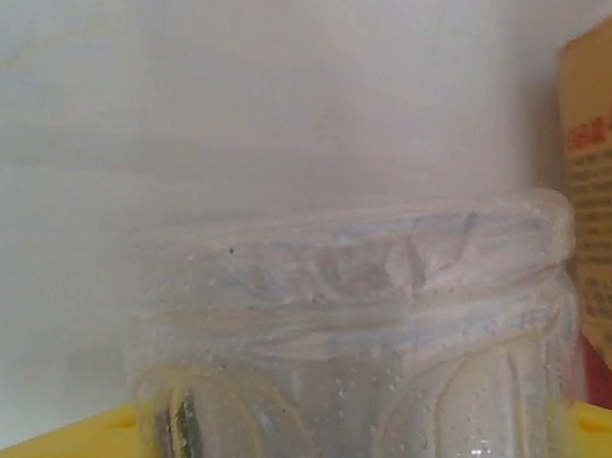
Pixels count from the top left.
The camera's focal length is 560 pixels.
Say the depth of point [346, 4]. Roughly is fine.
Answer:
Approximately 13cm.
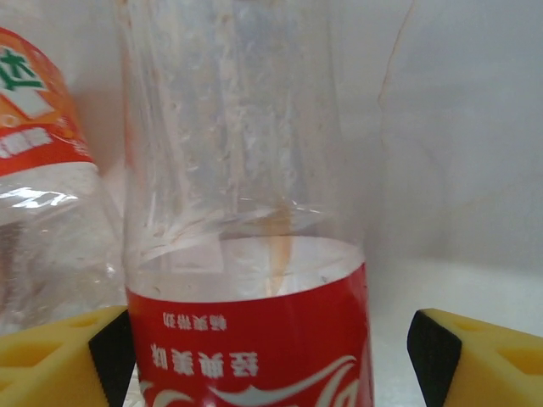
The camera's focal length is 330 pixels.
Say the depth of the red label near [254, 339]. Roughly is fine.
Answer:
Approximately 6cm.
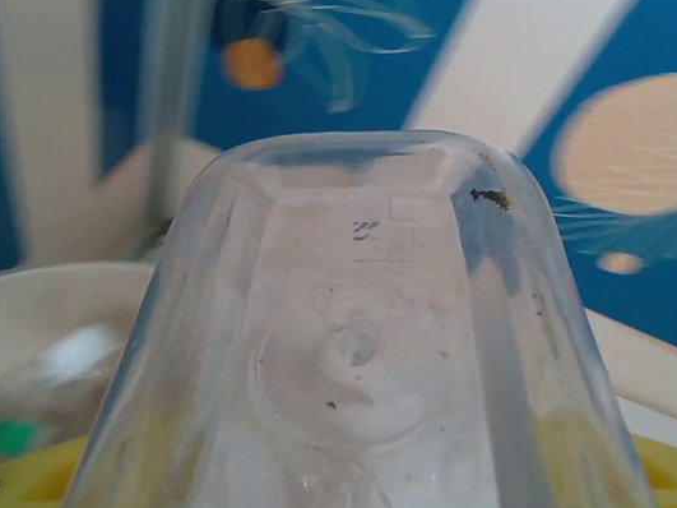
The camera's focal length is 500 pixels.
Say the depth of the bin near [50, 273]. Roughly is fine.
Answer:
Approximately 28cm.
